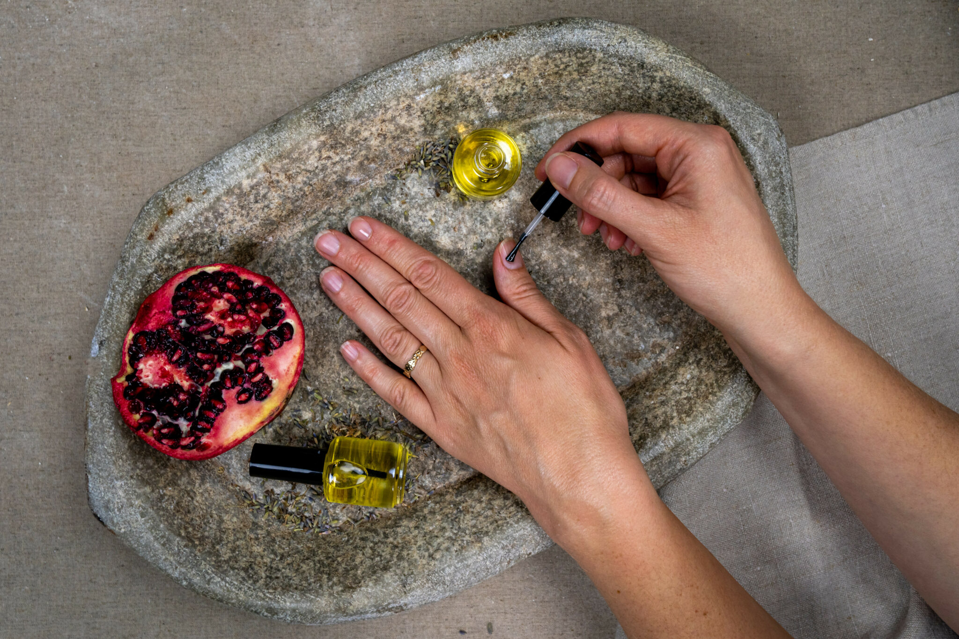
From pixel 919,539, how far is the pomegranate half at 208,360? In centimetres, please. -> 31.5 centimeters
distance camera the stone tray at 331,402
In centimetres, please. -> 36.6 centimeters
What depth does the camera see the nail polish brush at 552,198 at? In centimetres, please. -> 33.6 centimeters
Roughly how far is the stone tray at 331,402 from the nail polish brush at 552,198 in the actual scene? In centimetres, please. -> 14.3 centimeters
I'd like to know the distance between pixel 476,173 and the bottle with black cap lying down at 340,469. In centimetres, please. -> 15.2 centimeters
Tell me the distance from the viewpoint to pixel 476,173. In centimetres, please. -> 36.3 centimeters
